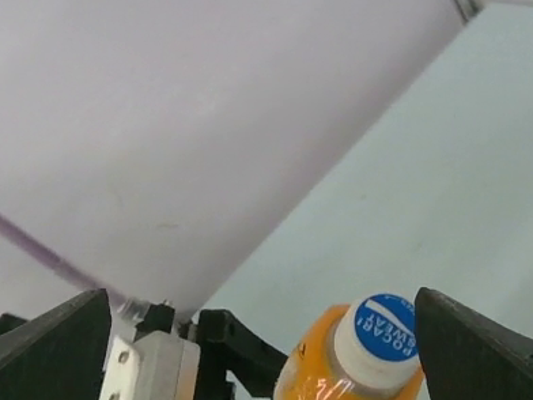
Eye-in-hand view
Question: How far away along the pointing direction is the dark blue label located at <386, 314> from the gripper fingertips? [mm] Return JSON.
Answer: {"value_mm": 17}

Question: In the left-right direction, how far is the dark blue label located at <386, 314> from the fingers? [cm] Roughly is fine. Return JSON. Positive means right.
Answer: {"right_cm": 4}

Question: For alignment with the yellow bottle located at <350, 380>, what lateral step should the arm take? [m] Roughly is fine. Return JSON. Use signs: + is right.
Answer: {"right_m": 0.03}

